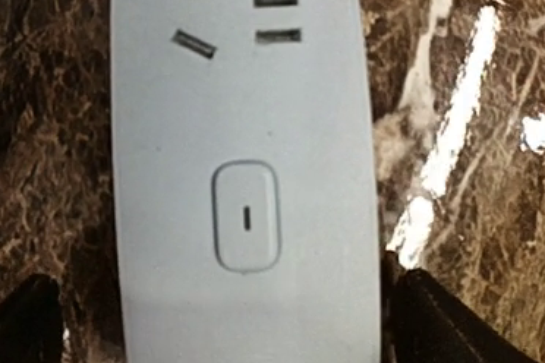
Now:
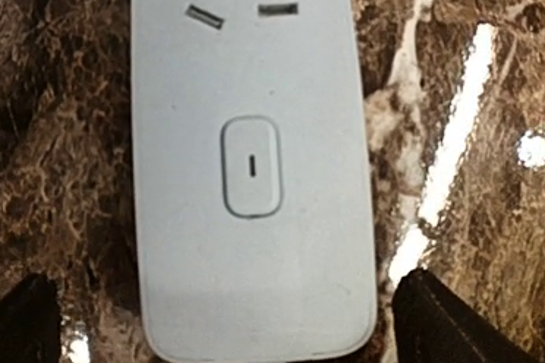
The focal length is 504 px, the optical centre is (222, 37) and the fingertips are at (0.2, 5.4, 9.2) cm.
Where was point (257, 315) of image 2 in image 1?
out of view
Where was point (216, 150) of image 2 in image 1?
[206, 198]
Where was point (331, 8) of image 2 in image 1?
[339, 33]
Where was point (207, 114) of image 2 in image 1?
[196, 157]
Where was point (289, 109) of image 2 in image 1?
[289, 152]
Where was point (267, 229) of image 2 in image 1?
[263, 284]
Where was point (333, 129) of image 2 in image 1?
[338, 174]
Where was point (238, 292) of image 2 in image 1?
[230, 346]
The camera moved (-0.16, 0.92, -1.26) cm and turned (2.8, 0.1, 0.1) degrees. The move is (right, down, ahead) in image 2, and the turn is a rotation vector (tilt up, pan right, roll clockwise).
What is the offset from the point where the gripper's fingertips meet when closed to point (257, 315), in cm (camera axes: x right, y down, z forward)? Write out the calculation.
Match in image 1: out of view, so can't triangulate
Depth by eye ≈ 8.1 cm
Right of the camera ≈ 0.6 cm
Down from the camera ≈ 5.0 cm
From the fingertips = (right, down, depth) − fingertips = (0.6, 5.0, 8.1) − (0.2, 5.4, 9.2) = (0.4, -0.4, -1.1) cm
Is that point where the fingertips would close? yes
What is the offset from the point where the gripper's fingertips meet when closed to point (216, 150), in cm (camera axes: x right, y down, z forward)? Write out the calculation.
Match in image 1: (206, 198)
Lens distortion: small
Without the rotation = (206, 198) rotated by (-2.8, -0.1, -0.1) degrees = (205, 226)
Shift in y = 226 − 150 = 76 px
Pixels from centre = 226 − 37 = 189 px
Depth = (focal length × move down − pixels from centre × move ahead) ÷ shift = (504 × 0.92 − 189 × (-1.26)) ÷ 76 = (463.68 − (-238.14)) ÷ 76 = 701.82 ÷ 76 = 9.2 cm
Right of the camera = (x − centre x) × depth ÷ focal length = (216 − 222) × 9.2 ÷ 504 = -0.1 cm
Down from the camera = (y − centre y) × depth ÷ focal length = (150 − 37) × 9.2 ÷ 504 = 2.1 cm
From the fingertips = (right, down, depth) − fingertips = (-0.1, 2.1, 9.2) − (0.2, 5.4, 9.2) = (-0.3, -3.3, 0.0) cm
Is that point where the fingertips would close? no
